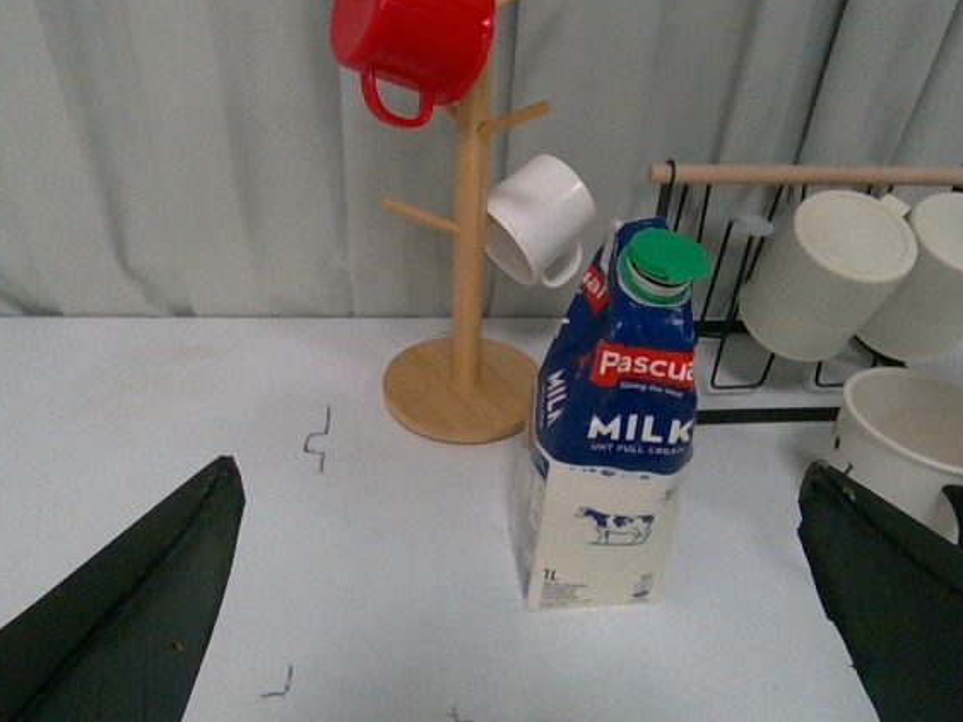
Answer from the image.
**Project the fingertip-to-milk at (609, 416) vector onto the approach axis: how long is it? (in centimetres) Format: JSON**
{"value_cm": 15.7}

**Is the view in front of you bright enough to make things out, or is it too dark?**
It is bright enough to make things out clearly.

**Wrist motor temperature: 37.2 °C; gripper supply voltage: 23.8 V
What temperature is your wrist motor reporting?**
37.2 °C

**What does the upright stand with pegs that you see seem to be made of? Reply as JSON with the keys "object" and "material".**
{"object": "upright stand with pegs", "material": "wood"}

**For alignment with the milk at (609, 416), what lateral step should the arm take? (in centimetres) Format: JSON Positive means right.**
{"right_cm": 6.2}

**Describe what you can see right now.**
Between my two dark gripper fingers is a white table with a carton, a stand holding mugs, and a dark wire rack with pale cups, all in front of a light grey curtain.

